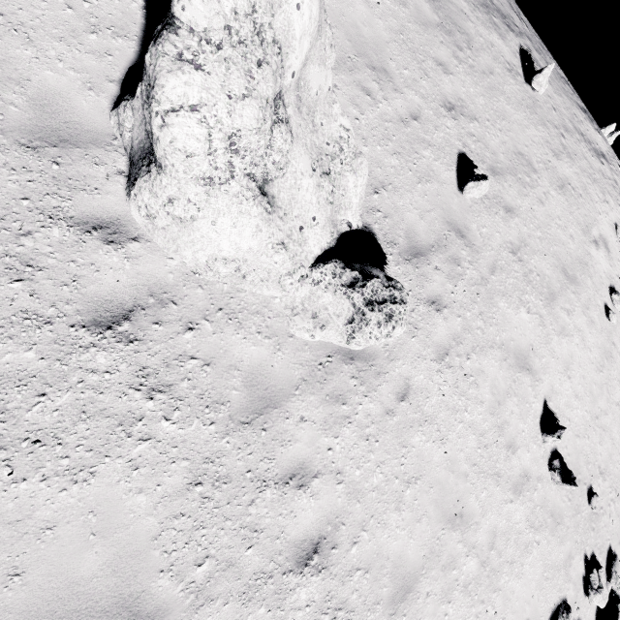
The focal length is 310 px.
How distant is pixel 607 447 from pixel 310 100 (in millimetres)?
14181

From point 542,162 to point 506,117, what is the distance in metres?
2.14

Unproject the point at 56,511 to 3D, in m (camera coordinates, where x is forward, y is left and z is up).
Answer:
(3.09, 2.52, -2.00)

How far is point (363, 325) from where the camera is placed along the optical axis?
187 inches

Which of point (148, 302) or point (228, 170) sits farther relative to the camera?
point (148, 302)

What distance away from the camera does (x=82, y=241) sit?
11.8 feet

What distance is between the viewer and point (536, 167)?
9680 millimetres

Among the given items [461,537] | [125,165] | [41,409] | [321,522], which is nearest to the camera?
[41,409]

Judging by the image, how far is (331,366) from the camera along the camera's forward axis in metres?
5.07

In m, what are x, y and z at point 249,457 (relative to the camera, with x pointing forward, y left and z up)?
(4.17, 0.81, -1.99)

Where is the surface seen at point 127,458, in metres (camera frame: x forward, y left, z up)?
(3.46, 2.04, -1.66)

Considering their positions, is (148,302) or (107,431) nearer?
(107,431)

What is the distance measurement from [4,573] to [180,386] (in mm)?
2143

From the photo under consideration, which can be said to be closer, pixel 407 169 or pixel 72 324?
pixel 72 324

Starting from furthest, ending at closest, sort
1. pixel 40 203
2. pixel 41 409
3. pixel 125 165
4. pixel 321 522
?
1. pixel 321 522
2. pixel 125 165
3. pixel 40 203
4. pixel 41 409

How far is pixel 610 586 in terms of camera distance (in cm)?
902

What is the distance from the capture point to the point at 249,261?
4.11m

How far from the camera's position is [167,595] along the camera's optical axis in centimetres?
346

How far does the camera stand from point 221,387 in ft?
13.5

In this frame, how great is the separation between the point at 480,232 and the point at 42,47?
339 inches

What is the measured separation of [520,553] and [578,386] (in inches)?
218

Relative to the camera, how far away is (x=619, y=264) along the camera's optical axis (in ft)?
43.1

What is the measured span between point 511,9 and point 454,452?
15.5m
